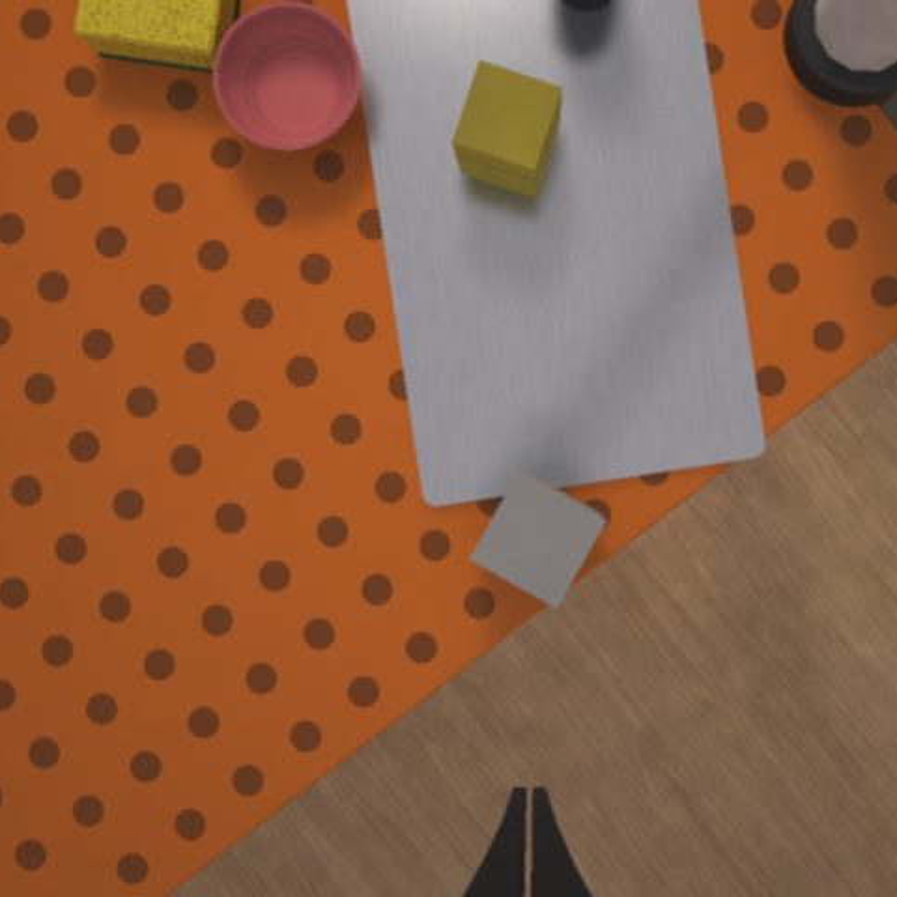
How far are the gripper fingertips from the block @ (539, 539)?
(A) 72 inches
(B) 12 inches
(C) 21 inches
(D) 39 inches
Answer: B
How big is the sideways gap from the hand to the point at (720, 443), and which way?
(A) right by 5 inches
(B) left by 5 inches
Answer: A
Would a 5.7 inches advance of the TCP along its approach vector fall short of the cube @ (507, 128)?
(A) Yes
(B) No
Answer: A
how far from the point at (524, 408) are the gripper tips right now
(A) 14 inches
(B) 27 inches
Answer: A
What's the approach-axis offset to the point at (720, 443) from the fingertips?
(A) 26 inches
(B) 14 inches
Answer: B
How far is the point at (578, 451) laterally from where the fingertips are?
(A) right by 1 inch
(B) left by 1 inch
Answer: A
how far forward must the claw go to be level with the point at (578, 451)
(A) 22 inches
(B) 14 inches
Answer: B
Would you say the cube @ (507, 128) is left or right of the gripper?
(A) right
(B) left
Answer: B
